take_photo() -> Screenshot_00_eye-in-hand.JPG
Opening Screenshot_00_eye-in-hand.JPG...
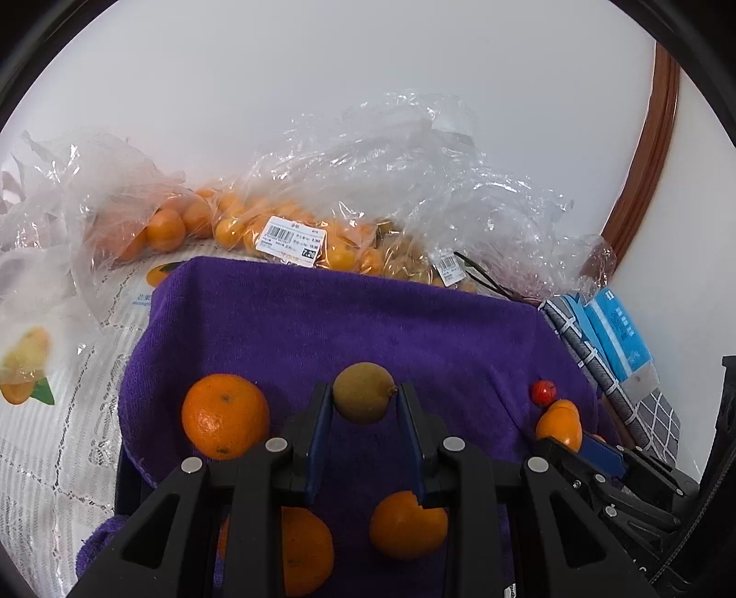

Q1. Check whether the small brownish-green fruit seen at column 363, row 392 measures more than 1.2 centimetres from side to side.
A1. yes

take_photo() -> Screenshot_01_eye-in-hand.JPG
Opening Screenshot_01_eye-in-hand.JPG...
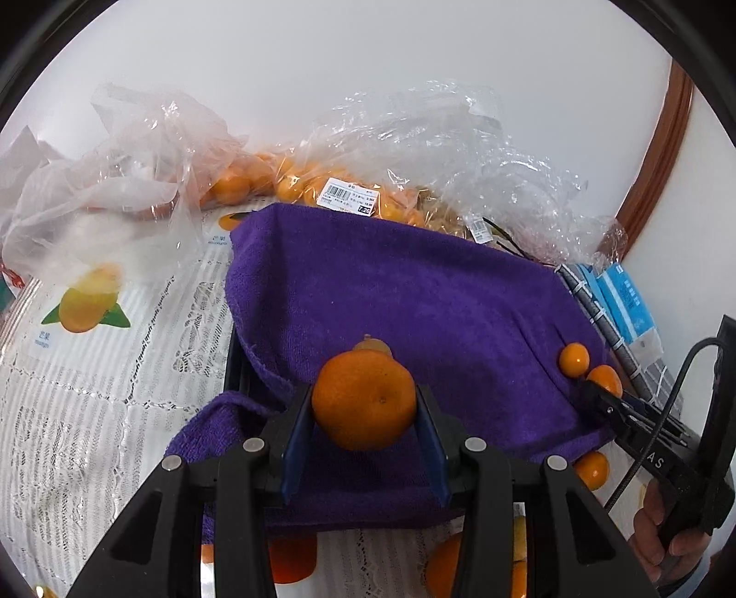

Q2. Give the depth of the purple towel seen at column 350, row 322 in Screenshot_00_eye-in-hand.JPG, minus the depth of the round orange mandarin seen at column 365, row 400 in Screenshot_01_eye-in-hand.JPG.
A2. 10.7 centimetres

